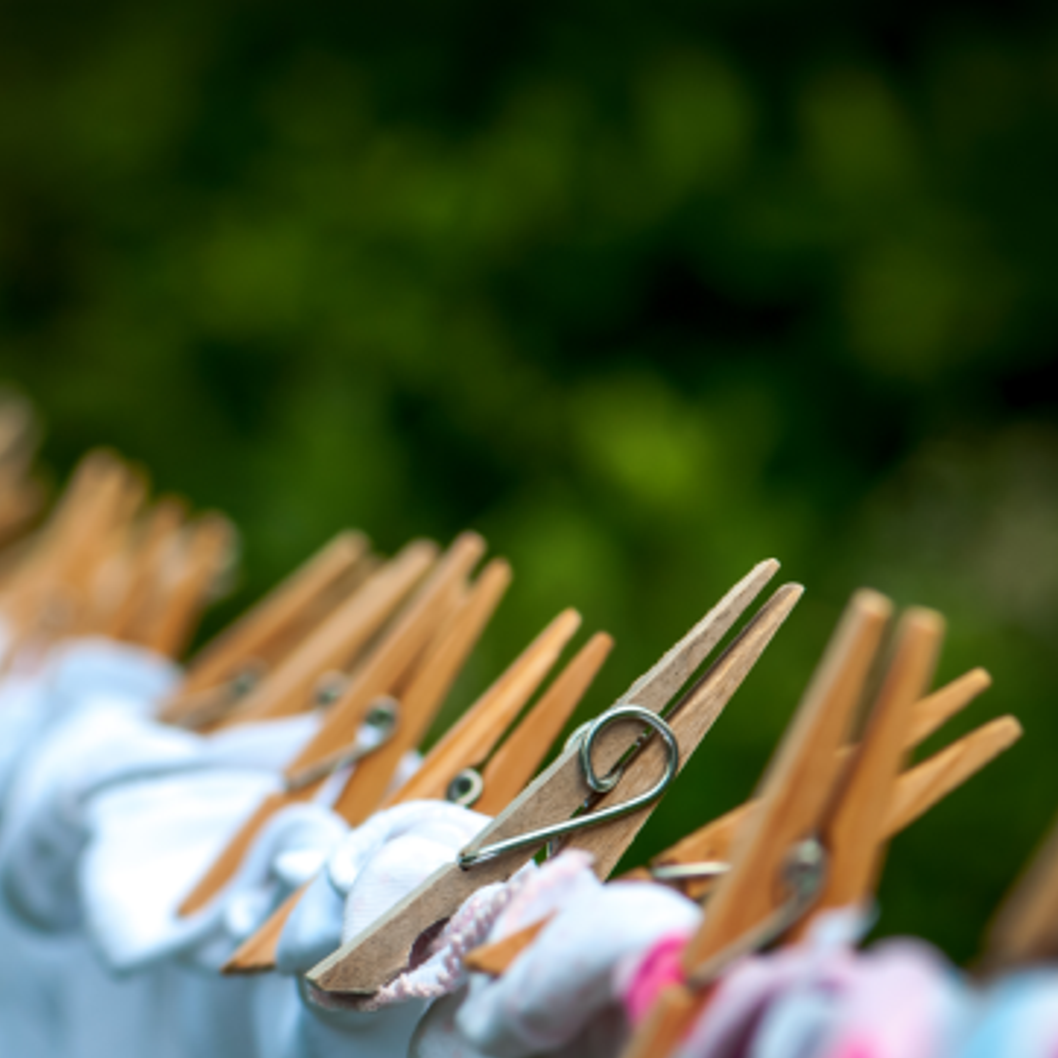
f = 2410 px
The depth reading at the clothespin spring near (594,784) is 28.3 cm.
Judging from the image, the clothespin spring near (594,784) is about 2.9 cm long.
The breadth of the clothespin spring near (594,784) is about 1.1 cm.
